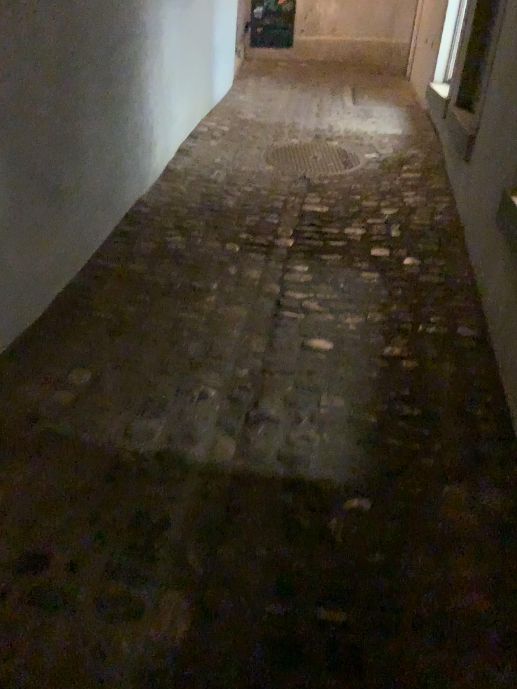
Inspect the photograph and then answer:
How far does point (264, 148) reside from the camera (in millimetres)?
4250

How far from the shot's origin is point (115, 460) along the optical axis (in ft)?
5.15

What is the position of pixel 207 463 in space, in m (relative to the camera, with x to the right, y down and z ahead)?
(-0.14, 0.35, 1.59)

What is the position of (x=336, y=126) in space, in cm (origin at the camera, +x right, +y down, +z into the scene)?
(68, -182, 491)

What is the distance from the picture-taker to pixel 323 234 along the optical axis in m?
2.92

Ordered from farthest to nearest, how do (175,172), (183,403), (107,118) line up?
(175,172) → (107,118) → (183,403)

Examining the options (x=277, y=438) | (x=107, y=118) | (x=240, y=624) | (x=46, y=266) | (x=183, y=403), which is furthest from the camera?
(x=107, y=118)

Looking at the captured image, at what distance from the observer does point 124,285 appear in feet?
7.73

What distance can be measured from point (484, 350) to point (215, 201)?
5.85ft

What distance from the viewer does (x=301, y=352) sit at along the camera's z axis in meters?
2.03

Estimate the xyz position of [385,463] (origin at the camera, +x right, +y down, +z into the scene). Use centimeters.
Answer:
(36, 35, 160)

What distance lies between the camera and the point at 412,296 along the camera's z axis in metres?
2.39

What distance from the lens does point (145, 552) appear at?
1.33 meters

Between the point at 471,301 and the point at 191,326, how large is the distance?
114cm

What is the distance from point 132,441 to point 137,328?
1.92 feet

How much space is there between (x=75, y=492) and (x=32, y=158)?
1160mm

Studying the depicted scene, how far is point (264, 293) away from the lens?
7.81 feet

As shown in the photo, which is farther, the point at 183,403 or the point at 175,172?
the point at 175,172

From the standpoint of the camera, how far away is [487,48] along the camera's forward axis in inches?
110

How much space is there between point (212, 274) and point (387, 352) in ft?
2.85

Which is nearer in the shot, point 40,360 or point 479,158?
point 40,360

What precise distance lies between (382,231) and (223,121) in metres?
2.48

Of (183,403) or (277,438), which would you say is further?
(183,403)
